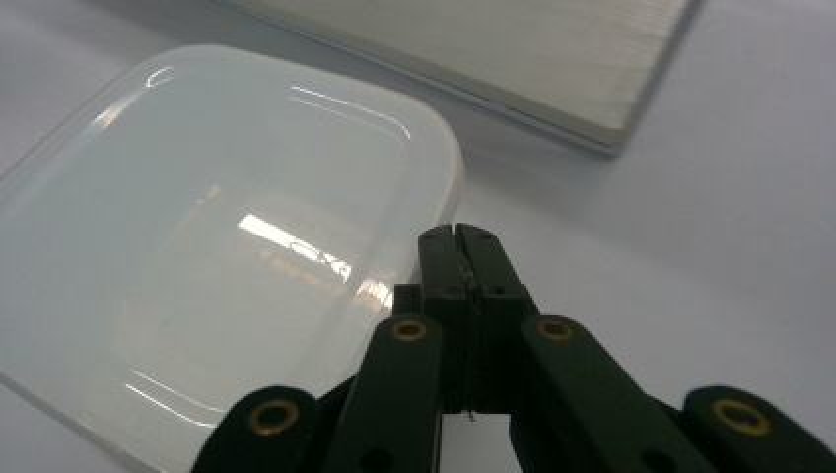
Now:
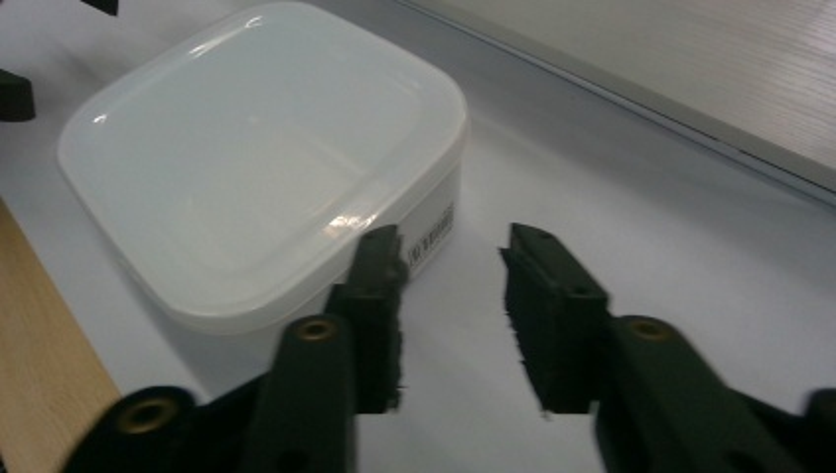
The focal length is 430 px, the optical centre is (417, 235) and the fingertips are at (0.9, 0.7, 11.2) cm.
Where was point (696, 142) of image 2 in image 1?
[474, 104]
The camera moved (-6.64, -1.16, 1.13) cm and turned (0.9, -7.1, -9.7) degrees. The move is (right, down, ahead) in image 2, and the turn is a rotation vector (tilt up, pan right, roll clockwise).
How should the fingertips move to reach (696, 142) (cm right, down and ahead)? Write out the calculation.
Same point in image 1: (474, 104)
Lens distortion: small
Corrected for the turn = (474, 104) rotated by (-0.9, 7.1, 9.7) degrees = (550, 124)
Shift in x = 550 - 696 = -146 px
Pixels from centre = 550 - 417 = 133 px
Depth = (focal length * move right - pixels from centre * move ahead) / shift = (430 * (-6.64) - 133 * 1.13) / (-146) = (-2855.2 - 150.29) / (-146) = -3005.49 / (-146) = 20.6 cm
Right of the camera = (x - centre x) * depth / focal length = (696 - 417) * 20.6 / 430 = 13.4 cm
Down from the camera = (y - centre y) * depth / focal length = (142 - 235) * 20.6 / 430 = -4.5 cm
From the fingertips = (right, down, depth) - fingertips = (13.4, -4.5, 20.6) - (0.9, 0.7, 11.2) = (12.5, -5.2, 9.4) cm
Is that point where the fingertips would close? no
